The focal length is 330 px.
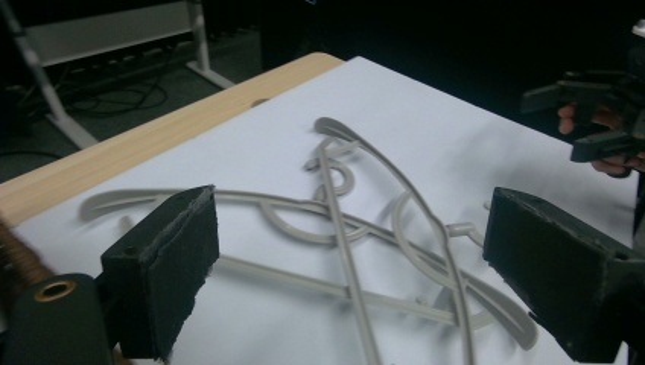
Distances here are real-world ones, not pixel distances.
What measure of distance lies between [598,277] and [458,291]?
23.7 cm

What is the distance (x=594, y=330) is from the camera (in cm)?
6.5

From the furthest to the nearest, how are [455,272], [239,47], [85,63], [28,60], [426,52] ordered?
[239,47] > [85,63] > [28,60] > [426,52] > [455,272]

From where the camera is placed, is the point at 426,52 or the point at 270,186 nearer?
the point at 270,186

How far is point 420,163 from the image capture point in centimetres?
45.0

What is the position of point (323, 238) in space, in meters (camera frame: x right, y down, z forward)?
(0.002, 0.056, 0.330)

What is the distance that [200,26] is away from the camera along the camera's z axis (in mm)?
1751

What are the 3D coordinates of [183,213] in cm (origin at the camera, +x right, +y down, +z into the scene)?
(-3.2, 0.7, 7.7)

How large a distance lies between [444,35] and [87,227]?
2.842 ft

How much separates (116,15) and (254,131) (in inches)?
62.11

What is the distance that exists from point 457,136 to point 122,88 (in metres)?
1.841

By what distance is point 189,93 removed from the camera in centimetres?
180.1

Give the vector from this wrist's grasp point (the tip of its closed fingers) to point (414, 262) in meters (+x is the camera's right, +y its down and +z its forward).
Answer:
(0.074, 0.066, 0.185)

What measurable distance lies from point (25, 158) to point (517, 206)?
1747mm

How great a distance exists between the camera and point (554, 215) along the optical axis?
7.6 cm

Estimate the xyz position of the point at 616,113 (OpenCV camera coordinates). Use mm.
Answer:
(307, -71, 340)

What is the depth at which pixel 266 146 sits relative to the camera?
439 mm

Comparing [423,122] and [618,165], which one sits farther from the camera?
[423,122]

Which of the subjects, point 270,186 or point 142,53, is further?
point 142,53

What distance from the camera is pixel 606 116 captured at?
0.353m

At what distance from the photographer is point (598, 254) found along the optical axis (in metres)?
0.063

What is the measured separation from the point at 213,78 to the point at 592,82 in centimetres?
187.4

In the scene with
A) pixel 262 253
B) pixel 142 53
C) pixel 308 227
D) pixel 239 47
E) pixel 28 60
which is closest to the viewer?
pixel 262 253

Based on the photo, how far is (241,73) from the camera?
2.026 m

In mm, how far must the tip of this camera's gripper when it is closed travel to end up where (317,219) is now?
245

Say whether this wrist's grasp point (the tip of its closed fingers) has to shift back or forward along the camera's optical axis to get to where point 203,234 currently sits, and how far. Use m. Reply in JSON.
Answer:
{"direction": "back", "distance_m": 0.027}

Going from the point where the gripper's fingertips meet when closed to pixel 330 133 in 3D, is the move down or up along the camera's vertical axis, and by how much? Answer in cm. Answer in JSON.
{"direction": "up", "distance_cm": 7.5}
